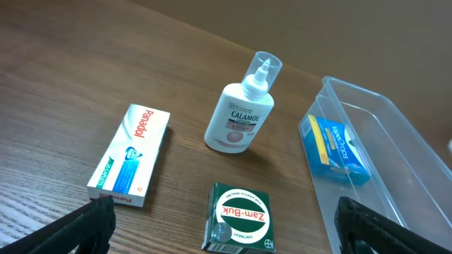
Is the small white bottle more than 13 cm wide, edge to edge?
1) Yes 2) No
2)

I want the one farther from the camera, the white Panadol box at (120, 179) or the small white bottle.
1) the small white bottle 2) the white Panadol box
1)

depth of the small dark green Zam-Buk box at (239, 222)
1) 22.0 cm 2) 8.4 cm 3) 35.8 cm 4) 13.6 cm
1)

